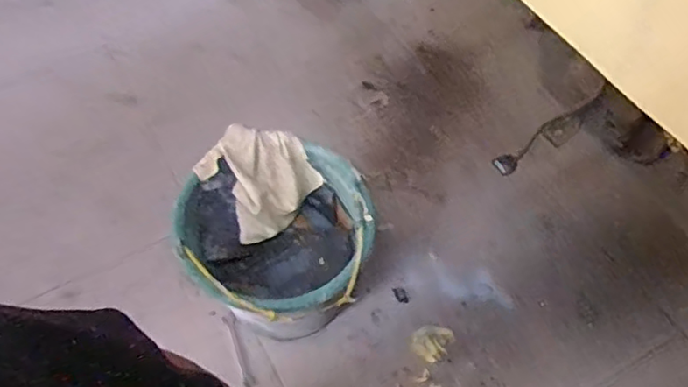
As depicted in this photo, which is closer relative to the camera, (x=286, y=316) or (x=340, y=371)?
(x=286, y=316)

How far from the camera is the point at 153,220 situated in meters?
1.096

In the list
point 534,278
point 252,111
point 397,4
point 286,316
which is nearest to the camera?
point 286,316

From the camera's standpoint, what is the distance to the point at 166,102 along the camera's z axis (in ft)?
4.203

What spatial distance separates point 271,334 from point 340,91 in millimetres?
568

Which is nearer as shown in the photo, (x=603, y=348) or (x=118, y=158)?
(x=603, y=348)

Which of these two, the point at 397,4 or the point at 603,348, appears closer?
the point at 603,348

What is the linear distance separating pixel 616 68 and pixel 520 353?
64.8 centimetres

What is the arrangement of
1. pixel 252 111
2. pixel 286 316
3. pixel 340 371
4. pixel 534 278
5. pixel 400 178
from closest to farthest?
pixel 286 316 < pixel 340 371 < pixel 534 278 < pixel 400 178 < pixel 252 111

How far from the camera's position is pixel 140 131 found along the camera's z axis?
1238 mm

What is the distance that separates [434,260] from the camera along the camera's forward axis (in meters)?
1.032

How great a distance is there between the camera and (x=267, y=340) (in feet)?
3.053

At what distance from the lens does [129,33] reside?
4.863ft

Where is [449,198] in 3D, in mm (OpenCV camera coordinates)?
(195, 9, 1105)

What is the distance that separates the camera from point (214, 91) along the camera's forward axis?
1.289 meters

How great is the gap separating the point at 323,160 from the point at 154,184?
0.414m

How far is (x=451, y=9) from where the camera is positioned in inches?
54.93

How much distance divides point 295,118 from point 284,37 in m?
0.322

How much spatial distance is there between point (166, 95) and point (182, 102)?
0.167ft

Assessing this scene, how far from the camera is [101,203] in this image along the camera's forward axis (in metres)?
1.136

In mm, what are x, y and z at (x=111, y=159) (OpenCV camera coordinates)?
(-469, -68, 1206)

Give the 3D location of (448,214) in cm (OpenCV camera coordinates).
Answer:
(19.0, 3.9, 108.5)

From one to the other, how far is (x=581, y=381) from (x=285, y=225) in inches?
20.29
